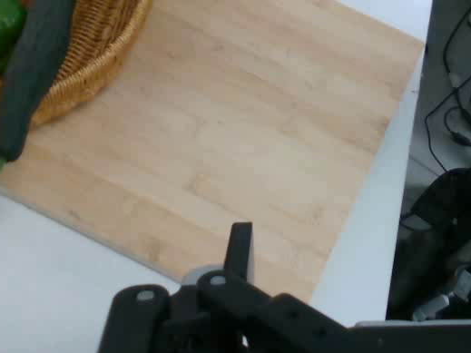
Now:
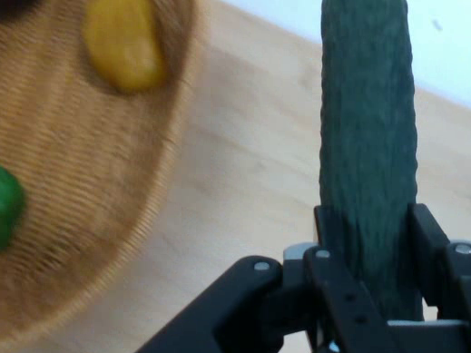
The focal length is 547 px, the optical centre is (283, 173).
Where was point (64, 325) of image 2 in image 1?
[52, 137]
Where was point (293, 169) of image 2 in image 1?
[247, 51]
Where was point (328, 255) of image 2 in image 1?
on the gripper
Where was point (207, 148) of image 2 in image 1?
[178, 31]
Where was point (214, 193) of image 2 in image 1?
[182, 61]
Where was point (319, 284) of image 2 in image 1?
on the gripper
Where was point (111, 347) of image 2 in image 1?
[89, 155]
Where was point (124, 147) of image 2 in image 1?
[112, 20]
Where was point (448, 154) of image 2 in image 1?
[371, 54]
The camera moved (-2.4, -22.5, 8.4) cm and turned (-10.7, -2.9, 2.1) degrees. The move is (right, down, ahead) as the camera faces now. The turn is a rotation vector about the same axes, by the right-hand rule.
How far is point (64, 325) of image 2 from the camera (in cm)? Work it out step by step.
Match in image 1: (52, 137)
Lens distortion: small
Without the rotation = (52, 137) rotated by (10.7, 2.9, -2.1) degrees = (75, 42)
Parallax in y = 42 - 325 = -283 px
Pixels from centre = 42 - 173 = -131 px
Depth = (focal length * move down - pixels from centre * move ahead) / parallax = (547 * (-22.5) - (-131) * 8.4) / (-283) = (-12307.5 - (-1100.4)) / (-283) = -11207.1 / (-283) = 39.6 cm
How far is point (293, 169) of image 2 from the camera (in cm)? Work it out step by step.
Match in image 1: (247, 51)
Lens distortion: small
Without the rotation = (247, 51) rotated by (10.7, 2.9, -2.1) degrees = (267, -61)
Parallax in y = -61 - 169 = -230 px
Pixels from centre = -61 - 173 = -234 px
Depth = (focal length * move down - pixels from centre * move ahead) / parallax = (547 * (-22.5) - (-234) * 8.4) / (-230) = (-12307.5 - (-1965.6)) / (-230) = -10341.9 / (-230) = 45.0 cm
